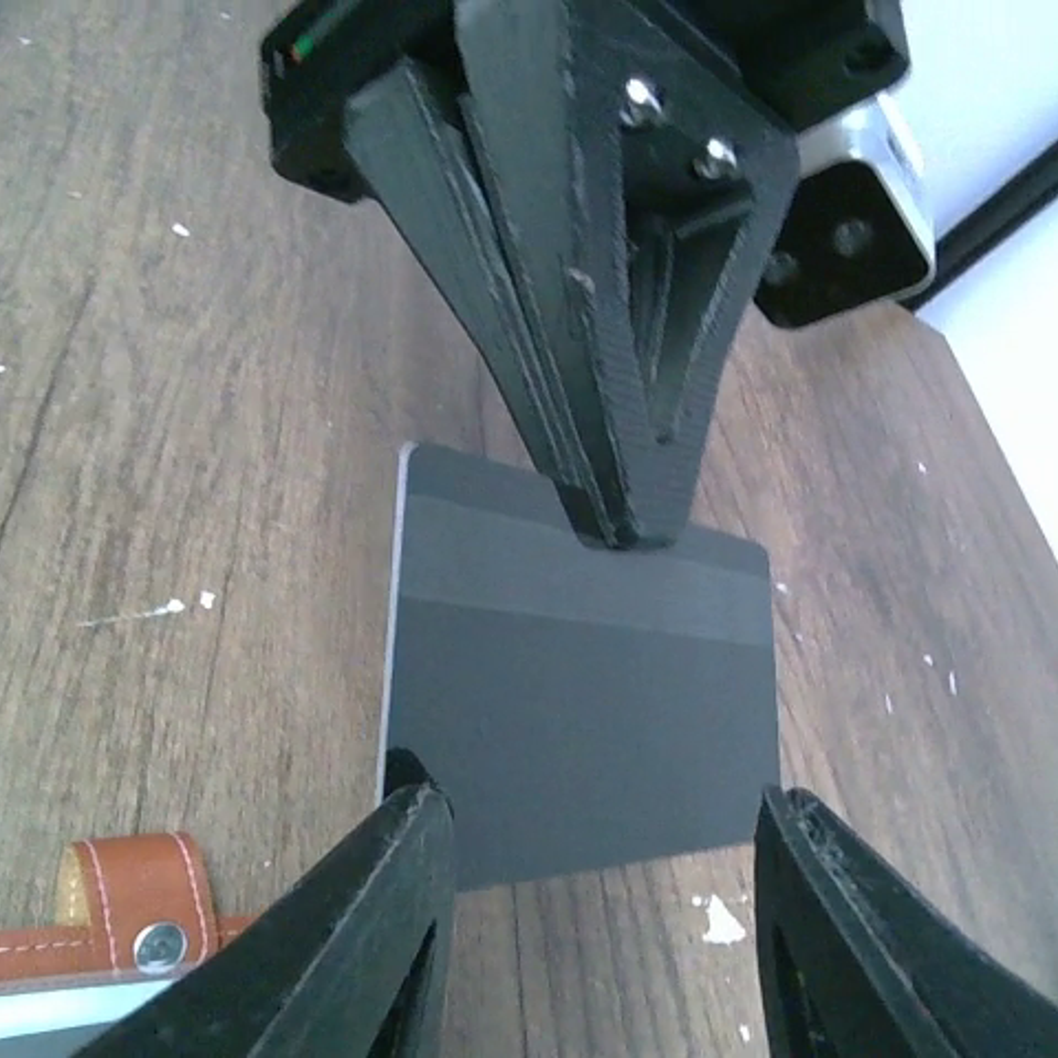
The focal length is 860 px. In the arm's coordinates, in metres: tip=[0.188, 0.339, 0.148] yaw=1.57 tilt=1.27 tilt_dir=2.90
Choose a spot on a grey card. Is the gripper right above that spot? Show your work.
Grey card: pixel (578, 688)
Going straight down, the gripper lands at: (533, 876)
Gap right in the image ~ 0.002 m
Gap up in the image ~ 0.024 m
Image right, in the arm's axes = (cos(yaw), sin(yaw)) = (cos(1.57), sin(1.57)) = (0.001, 1.000)
Image up, in the arm's axes = (-sin(yaw), cos(yaw)) = (-1.000, 0.001)
Move = gap right * image right + gap up * image up = 0.002 * (0.001, 1.000) + 0.024 * (-1.000, 0.001) = (-0.024, 0.002) m
Target = tip + move = (0.188, 0.339) + (-0.024, 0.002) = (0.164, 0.341) m
Distance to move = sqrt((-0.024)**2 + 0.002**2) = 0.024 m
Lined up (within 0.02 m)? 0.024 >= 0.02, so no
